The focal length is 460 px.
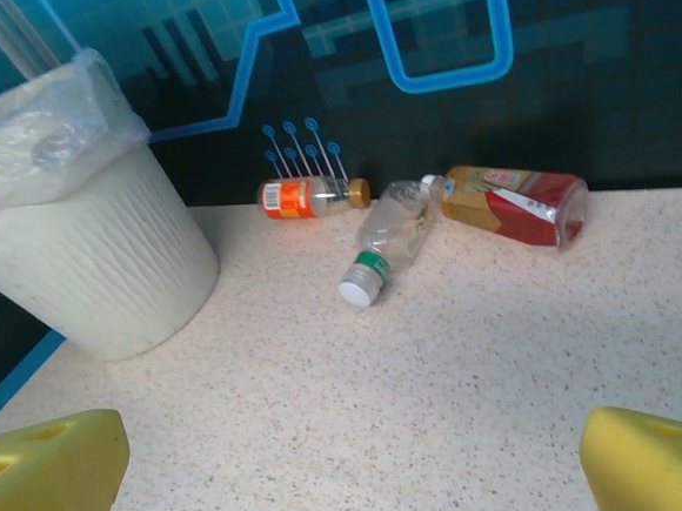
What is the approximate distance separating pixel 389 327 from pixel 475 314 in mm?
86

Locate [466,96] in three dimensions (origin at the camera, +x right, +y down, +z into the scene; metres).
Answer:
(0.136, -0.172, 0.499)

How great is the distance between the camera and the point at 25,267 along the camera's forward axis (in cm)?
47.2

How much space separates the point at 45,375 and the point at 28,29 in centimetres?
50.4

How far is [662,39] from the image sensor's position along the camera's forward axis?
1.287 ft

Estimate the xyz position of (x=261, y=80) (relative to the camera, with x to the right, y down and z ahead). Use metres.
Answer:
(-0.102, -0.224, 0.592)

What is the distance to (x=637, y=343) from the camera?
362 millimetres

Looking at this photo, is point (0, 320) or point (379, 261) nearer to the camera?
point (379, 261)

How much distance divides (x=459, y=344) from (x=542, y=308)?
8.3 cm

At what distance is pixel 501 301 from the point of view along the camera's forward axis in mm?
443

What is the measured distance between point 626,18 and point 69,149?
50.6 centimetres

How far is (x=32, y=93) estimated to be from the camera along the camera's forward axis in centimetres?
59.7

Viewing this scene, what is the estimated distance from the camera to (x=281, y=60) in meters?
0.559

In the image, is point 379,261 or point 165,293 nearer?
point 379,261

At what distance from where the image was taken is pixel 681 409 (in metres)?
0.317

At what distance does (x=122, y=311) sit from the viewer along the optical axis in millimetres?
539

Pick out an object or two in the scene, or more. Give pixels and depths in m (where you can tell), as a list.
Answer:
- bin [86, 259]: 0.489 m
- green band [373, 262]

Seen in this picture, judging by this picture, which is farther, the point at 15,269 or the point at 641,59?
the point at 15,269
